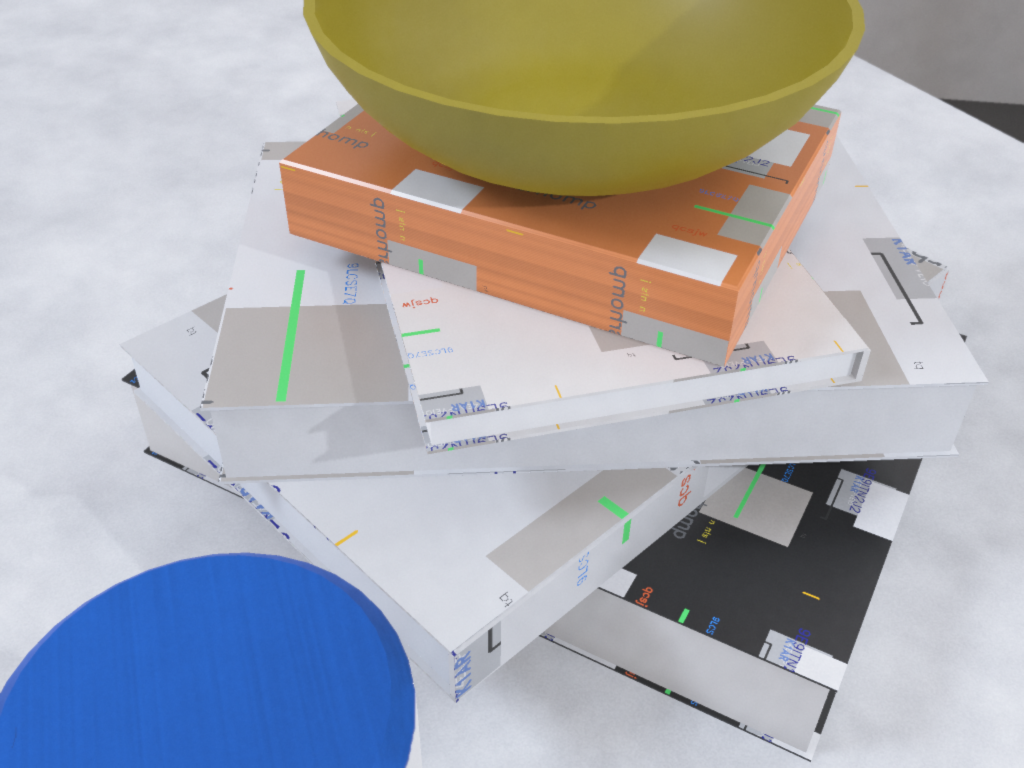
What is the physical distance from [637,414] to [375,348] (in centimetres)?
7.6

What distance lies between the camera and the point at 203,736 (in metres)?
0.176

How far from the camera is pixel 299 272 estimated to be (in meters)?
0.321

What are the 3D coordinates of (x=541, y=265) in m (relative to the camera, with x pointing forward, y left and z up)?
(0.277, -0.008, 0.031)

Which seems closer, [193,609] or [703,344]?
[193,609]

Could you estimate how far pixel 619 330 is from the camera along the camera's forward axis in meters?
0.278

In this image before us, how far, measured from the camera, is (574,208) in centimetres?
28.0

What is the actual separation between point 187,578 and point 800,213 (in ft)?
0.668

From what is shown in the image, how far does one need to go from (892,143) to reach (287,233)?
365 mm

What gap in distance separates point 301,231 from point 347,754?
0.177 meters

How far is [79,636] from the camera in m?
0.190

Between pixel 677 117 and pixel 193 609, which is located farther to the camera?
pixel 677 117

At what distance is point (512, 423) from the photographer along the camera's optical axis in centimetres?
26.5

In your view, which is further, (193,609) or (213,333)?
(213,333)

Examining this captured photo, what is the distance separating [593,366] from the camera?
0.270 m

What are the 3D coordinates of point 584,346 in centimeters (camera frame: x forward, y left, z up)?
(27.6, -1.9, 1.0)

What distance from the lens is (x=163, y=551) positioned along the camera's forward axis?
347mm
